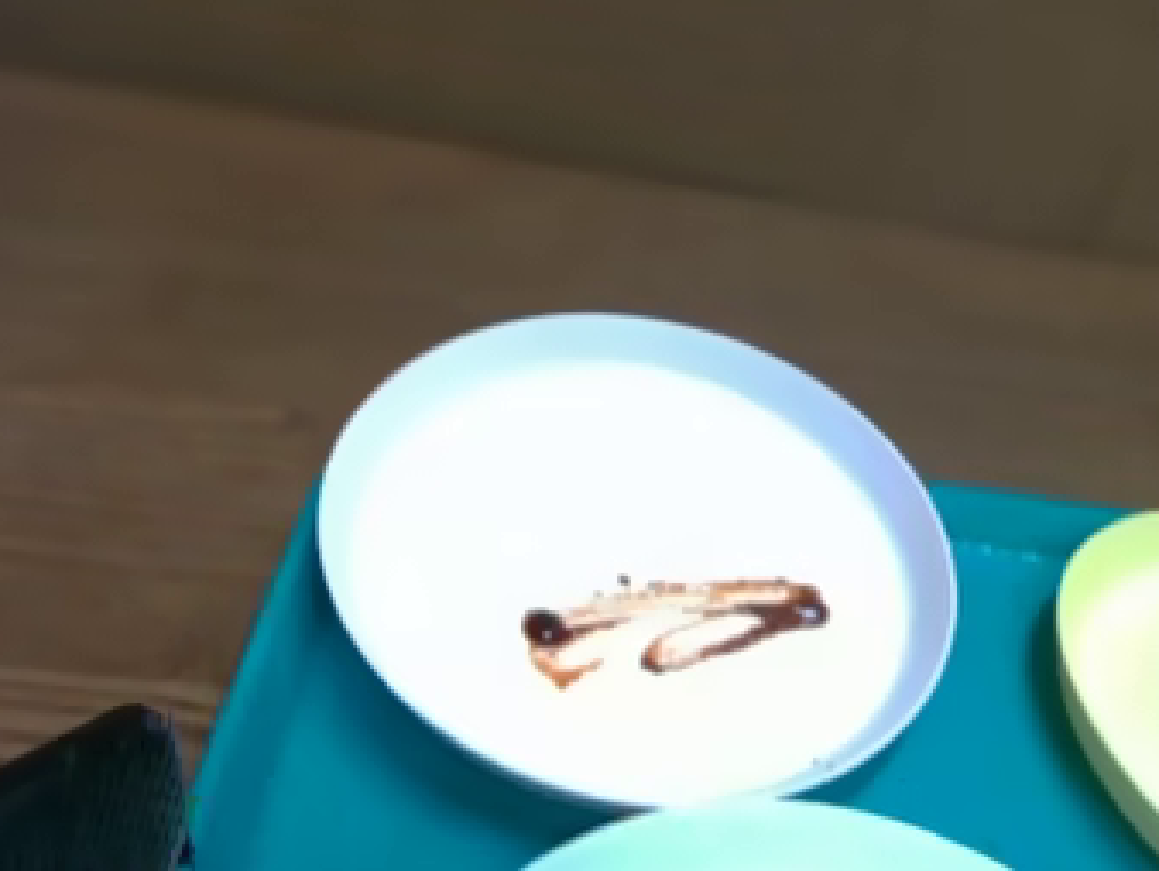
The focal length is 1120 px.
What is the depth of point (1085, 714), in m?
0.312
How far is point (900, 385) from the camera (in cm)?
48.1
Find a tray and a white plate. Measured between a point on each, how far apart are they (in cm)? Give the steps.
Tray: at (361, 828), depth ≈ 25.7 cm
White plate: at (591, 450), depth ≈ 36.8 cm
Offset across the image ≈ 8.9 cm
Depth offset = 36.8 − 25.7 = 11.1 cm
Distance = √(offset across the image² + depth offset²) = √(8.9² + 11.1²) = 14.2 cm
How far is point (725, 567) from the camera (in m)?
0.346
